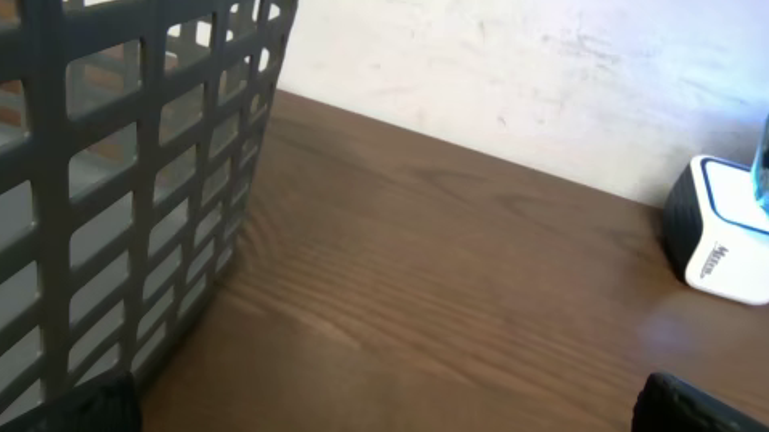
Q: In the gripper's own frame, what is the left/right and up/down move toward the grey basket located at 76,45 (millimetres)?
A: 63 millimetres left; 57 millimetres up
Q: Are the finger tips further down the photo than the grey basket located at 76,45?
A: yes
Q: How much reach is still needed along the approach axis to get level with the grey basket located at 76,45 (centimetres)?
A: 4.1 centimetres
